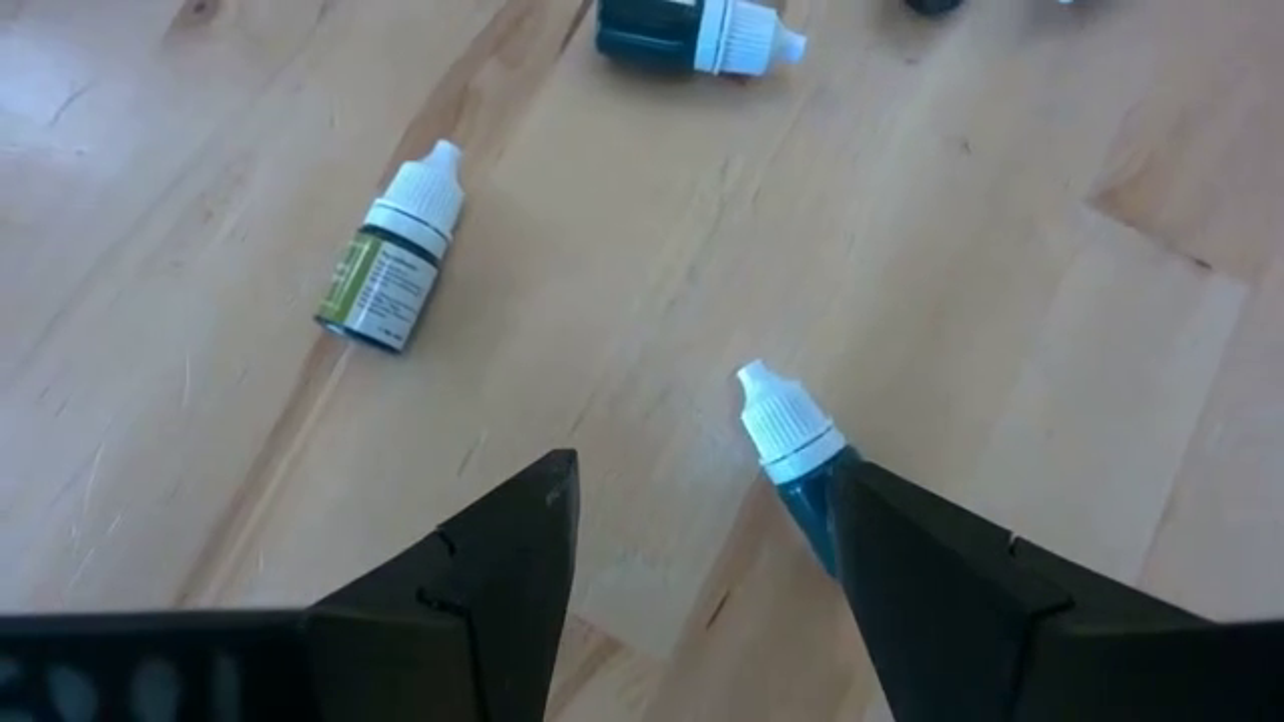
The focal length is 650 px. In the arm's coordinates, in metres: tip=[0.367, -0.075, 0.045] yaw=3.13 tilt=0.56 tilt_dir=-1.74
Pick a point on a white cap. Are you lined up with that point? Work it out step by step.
White cap: pixel (789, 434)
Going straight down, the gripper lands at: (678, 485)
Offset right in the image ≈ 0.021 m
Offset up in the image ≈ 0.010 m
Image right, in the arm's axes = (cos(yaw), sin(yaw)) = (cos(3.13), sin(3.13)) = (-1.000, 0.012)
Image up, in the arm's axes = (-sin(yaw), cos(yaw)) = (-0.012, -1.000)
Move = offset right · image right + offset up · image up = 0.021 · (-1.000, 0.012) + 0.010 · (-0.012, -1.000) = (-0.021, -0.010) m
Target = tip + move = (0.367, -0.075) + (-0.021, -0.010) = (0.346, -0.085) m
Length of the move = √((-0.021)² + (-0.010)²) = 0.023 m
Lined up (within 0.02 m)? 0.023 ≥ 0.02, so no
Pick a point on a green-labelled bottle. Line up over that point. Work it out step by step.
Green-labelled bottle: pixel (388, 269)
Going straight down, the gripper lands at: (678, 485)
Offset right in the image ≈ -0.061 m
Offset up in the image ≈ 0.042 m
Image right, in the arm's axes = (cos(yaw), sin(yaw)) = (cos(3.13), sin(3.13)) = (-1.000, 0.012)
Image up, in the arm's axes = (-sin(yaw), cos(yaw)) = (-0.012, -1.000)
Move = offset right · image right + offset up · image up = -0.061 · (-1.000, 0.012) + 0.042 · (-0.012, -1.000) = (0.060, -0.043) m
Target = tip + move = (0.367, -0.075) + (0.060, -0.043) = (0.427, -0.118) m
Length of the move = √(0.060² + (-0.043)²) = 0.074 m
Already lined up (within 0.02 m)? 0.074 ≥ 0.02, so no
